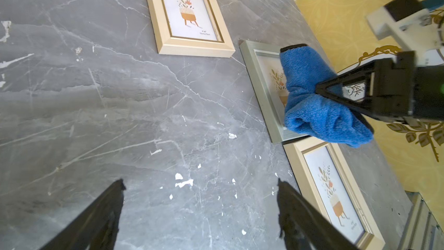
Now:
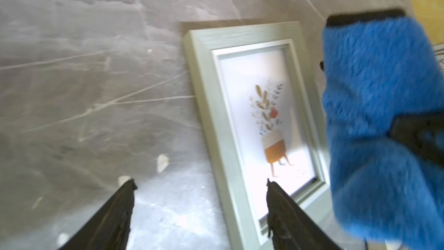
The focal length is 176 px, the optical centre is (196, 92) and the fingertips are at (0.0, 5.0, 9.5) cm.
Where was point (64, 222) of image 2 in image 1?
out of view
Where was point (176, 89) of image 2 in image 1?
[128, 140]
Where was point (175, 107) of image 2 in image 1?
[128, 155]
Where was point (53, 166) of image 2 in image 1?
[25, 220]
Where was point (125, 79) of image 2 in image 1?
[86, 140]
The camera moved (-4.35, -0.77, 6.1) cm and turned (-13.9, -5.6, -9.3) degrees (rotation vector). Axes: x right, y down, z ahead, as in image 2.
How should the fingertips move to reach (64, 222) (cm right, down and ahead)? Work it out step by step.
Same point in image 1: out of view, so can't triangulate
Depth by eye ≈ 11.1 cm
Right of the camera ≈ -8.4 cm
Down from the camera ≈ 7.7 cm
Offset = (right, down, depth) − fingertips = (-8.4, 7.7, 11.1) − (0.0, 5.0, 9.5) = (-8.4, 2.7, 1.6) cm
Would closing now pinch that exact spot? no
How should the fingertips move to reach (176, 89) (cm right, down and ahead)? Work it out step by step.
Same point in image 1: (128, 140)
Lens distortion: small
With the camera's turn undone = (128, 140) rotated by (13.9, 5.6, 9.3) degrees = (146, 86)
Disparity in x = 146 − 176 = -30 px
Pixels from centre = 146 − 196 = -50 px
Depth = (focal length × move right − pixels from centre × move ahead) / disparity = (176 × (-4.35) − (-50) × 6.1) / (-30) = (-765.6 − (-305)) / (-30) = -460.6 / (-30) = 15.4 cm
Right of the camera = (x − centre x) × depth / focal length = (176 − 196) × 15.4 / 176 = -1.8 cm
Down from the camera = (y − centre y) × depth / focal length = (89 − 92) × 15.4 / 176 = -0.3 cm
Offset = (right, down, depth) − fingertips = (-1.8, -0.3, 15.4) − (0.0, 5.0, 9.5) = (-1.8, -5.3, 5.9) cm
Would closing now pinch that exact spot? no
